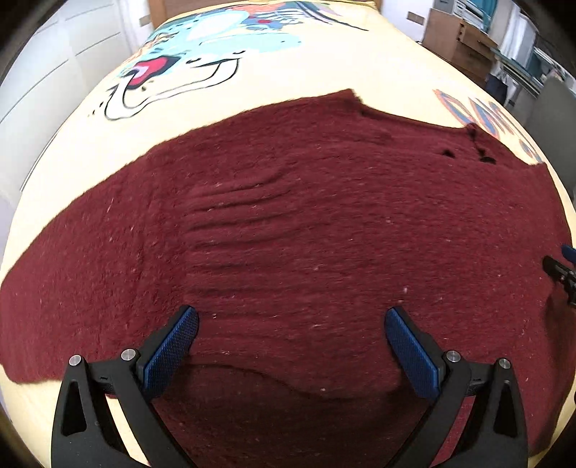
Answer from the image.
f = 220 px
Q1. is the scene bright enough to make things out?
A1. yes, it's well lit and easy to see.

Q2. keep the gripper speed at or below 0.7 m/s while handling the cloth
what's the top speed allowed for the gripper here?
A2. the gripper can go up to 0.7 m/s.

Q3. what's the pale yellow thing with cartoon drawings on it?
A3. it looks like a printed bedspread or sheet.

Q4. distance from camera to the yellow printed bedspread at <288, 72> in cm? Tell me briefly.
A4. The yellow printed bedspread at <288, 72> sits 22.1 cm from the camera.

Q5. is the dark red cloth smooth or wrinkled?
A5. it's wrinkled, with creases and folds across it.

